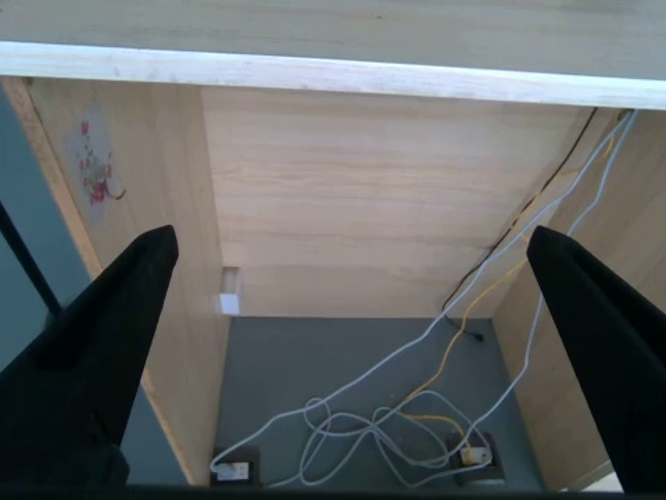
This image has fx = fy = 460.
Prompt: Say which is more distant from the camera: the spot at pixel (373,163) or the spot at pixel (332,42). Reply in plain English.
Response: Of the two, the spot at pixel (373,163) and the spot at pixel (332,42), the farther is the spot at pixel (373,163).

Prompt: Estimate the camera's range to the spot at pixel (461,325). Reply in plain English.
Response: The camera is separated from the spot at pixel (461,325) by 125.4 centimetres.

Prompt: Which is farther out, the spot at pixel (163,122) or the spot at pixel (504,359)? Reply in plain English.
Response: Of the spot at pixel (163,122) and the spot at pixel (504,359), the one farther from the camera is the spot at pixel (504,359).

Prompt: please estimate depth for the spot at pixel (183,188)
Reply in plain English.
Response: From the lens, the spot at pixel (183,188) is about 66.7 centimetres away.

